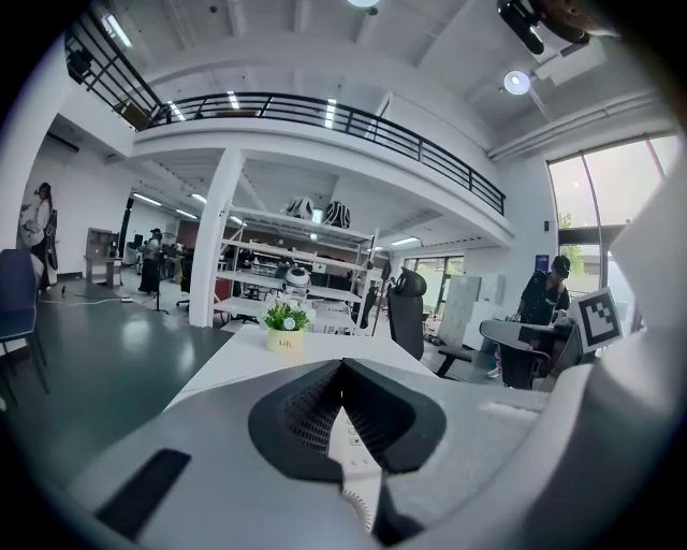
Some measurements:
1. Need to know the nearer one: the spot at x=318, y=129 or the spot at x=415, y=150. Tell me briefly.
The spot at x=318, y=129, by the look of it.
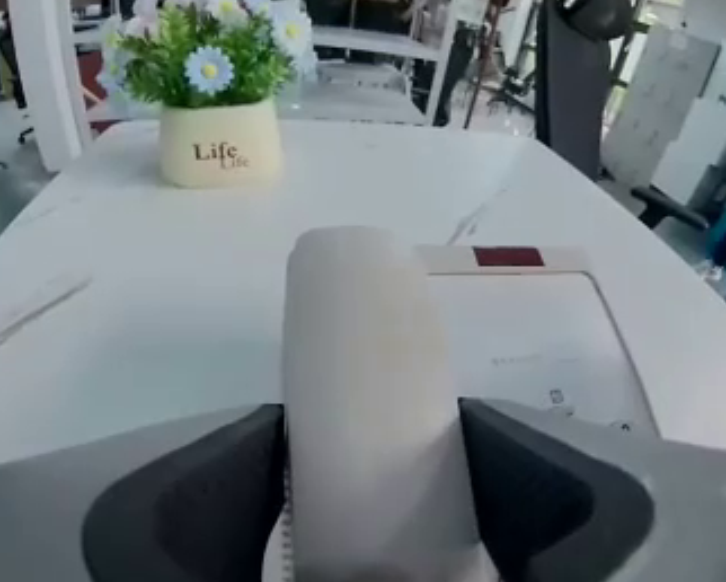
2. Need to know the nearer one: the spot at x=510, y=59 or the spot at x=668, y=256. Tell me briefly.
The spot at x=668, y=256, by the look of it.
